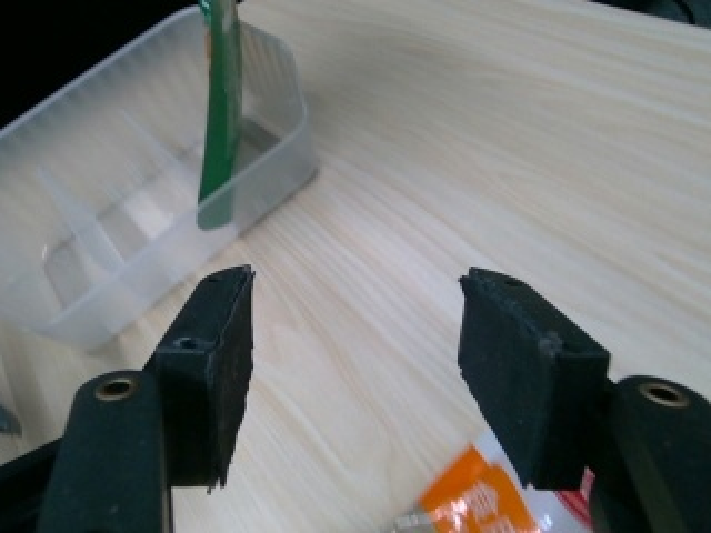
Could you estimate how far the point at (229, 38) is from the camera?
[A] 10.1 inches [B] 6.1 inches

[A]

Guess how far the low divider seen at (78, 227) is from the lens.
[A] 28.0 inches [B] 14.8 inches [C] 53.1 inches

[B]

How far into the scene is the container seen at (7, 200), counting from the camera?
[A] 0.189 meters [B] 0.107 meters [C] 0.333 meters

[C]

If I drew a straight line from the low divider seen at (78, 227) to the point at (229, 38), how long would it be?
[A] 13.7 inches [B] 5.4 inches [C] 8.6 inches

[C]

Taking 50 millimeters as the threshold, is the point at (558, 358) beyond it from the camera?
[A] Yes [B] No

[A]

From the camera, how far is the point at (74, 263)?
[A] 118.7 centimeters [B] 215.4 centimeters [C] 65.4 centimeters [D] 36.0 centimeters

[D]

